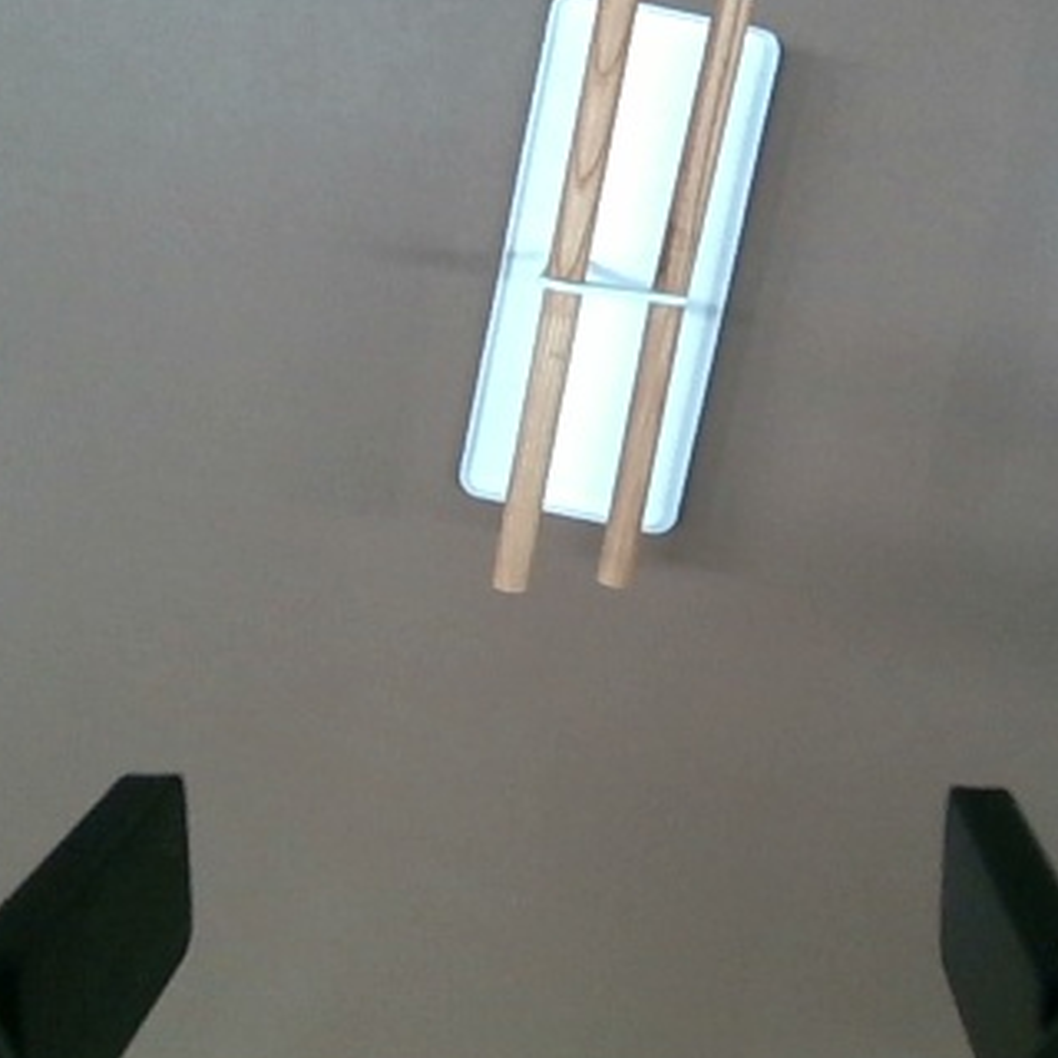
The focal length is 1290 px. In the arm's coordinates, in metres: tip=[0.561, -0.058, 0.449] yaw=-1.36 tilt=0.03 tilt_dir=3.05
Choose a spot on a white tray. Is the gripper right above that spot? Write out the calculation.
White tray: at (662, 64)
Spot straight below the gripper: (632, 426)
Gap right in the image: about 0.014 m
Gap up in the image: about 0.148 m
Image right, in the arm's axes = (cos(yaw), sin(yaw)) = (cos(-1.36), sin(-1.36)) = (0.209, -0.978)
Image up, in the arm's axes = (-sin(yaw), cos(yaw)) = (0.978, 0.209)
Move = gap right * image right + gap up * image up = 0.014 * (0.209, -0.978) + 0.148 * (0.978, 0.209) = (0.148, 0.017) m
New position = tip + move = (0.561, -0.058) + (0.148, 0.017) = (0.709, -0.041) m
Distance to move = sqrt(0.148^2 + 0.017^2) = 0.149 m
Lined up (within 0.02 m)? 0.149 >= 0.02, so no
